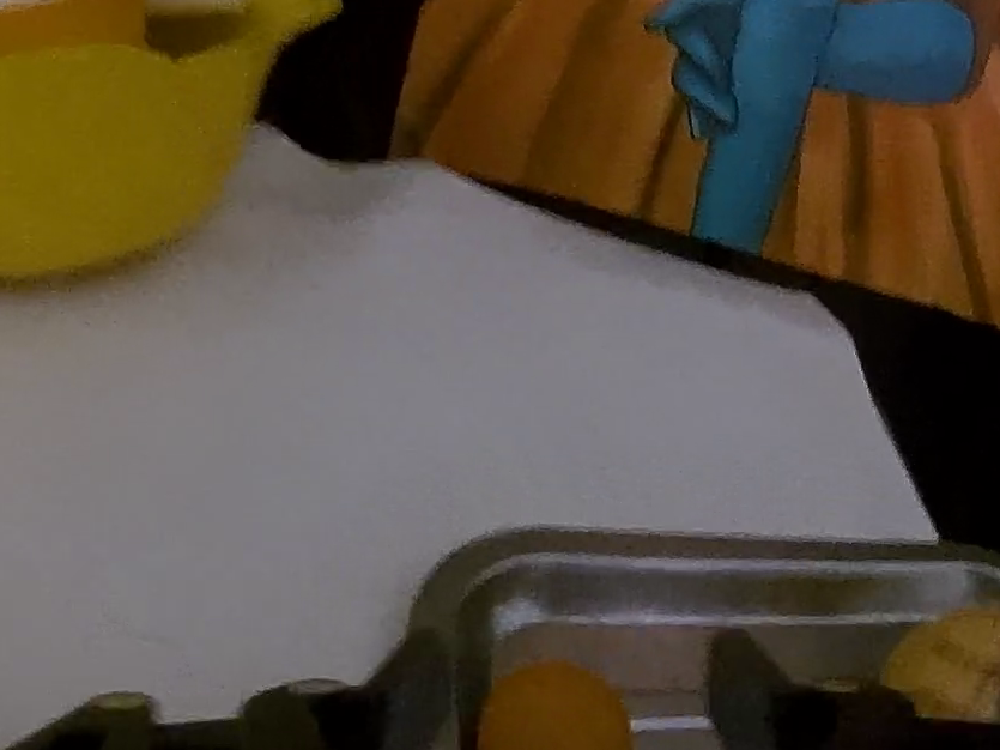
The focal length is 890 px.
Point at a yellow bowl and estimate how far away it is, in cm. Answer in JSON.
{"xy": [86, 156], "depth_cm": 23.6}
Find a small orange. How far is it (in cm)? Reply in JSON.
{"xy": [552, 735], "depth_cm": 18.0}
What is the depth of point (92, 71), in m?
0.21
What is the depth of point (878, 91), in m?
0.62
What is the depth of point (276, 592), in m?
0.22
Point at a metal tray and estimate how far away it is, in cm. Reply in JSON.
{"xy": [625, 605], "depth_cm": 24.0}
